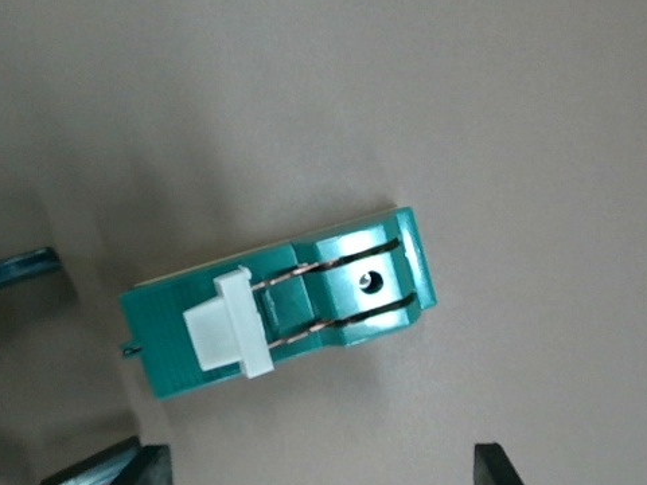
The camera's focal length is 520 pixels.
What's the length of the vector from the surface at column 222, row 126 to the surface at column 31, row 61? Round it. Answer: 8 centimeters
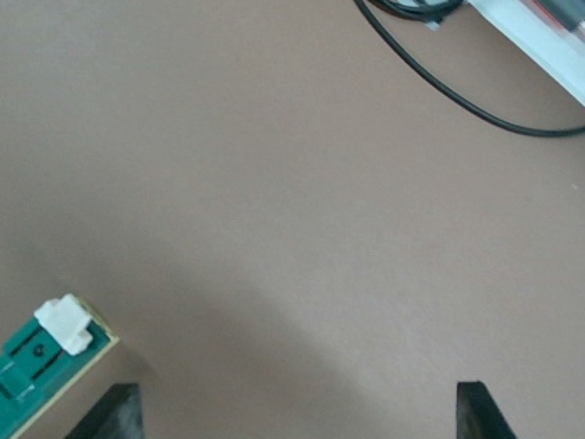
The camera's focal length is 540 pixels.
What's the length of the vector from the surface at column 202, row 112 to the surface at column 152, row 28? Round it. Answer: 9 centimeters
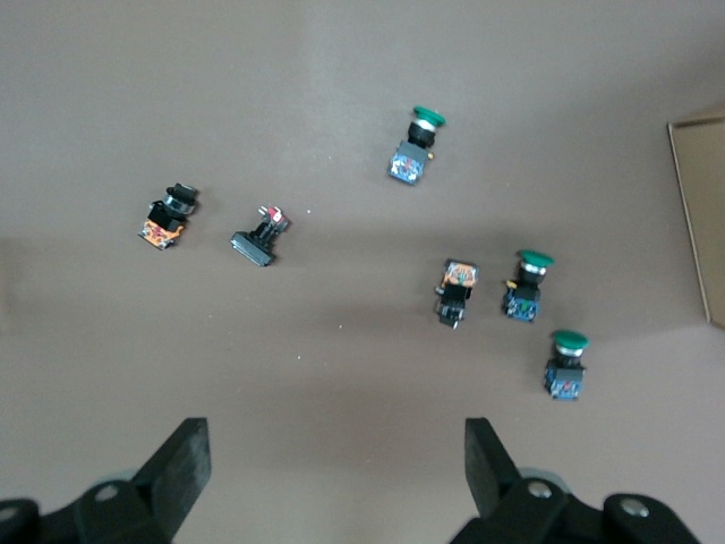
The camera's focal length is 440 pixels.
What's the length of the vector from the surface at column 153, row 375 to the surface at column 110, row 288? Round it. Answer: 12 centimeters
